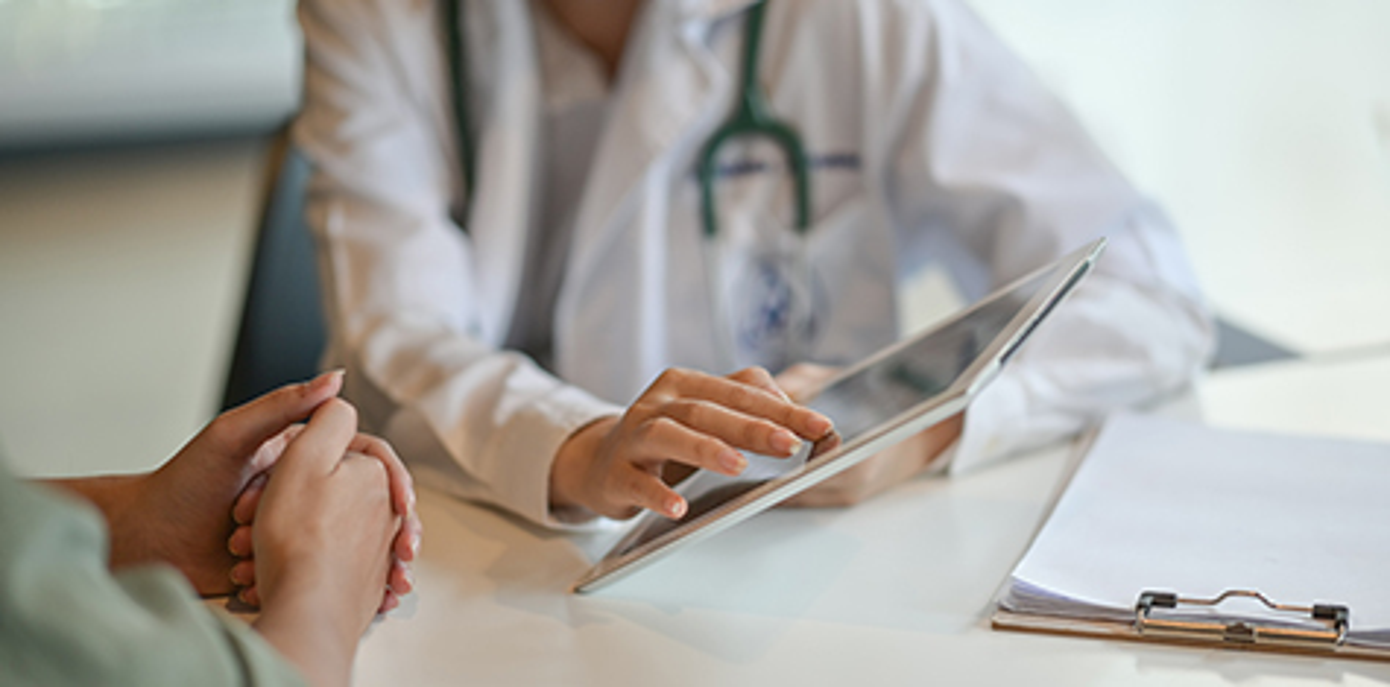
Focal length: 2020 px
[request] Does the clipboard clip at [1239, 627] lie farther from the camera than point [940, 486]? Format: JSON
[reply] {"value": false}
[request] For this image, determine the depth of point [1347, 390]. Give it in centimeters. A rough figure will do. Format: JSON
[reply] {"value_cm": 142}
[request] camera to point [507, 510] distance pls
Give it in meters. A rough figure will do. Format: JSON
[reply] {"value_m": 1.23}
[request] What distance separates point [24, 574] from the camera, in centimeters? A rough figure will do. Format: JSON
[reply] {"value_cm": 77}
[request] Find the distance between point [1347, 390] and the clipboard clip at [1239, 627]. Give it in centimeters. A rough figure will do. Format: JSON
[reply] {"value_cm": 50}
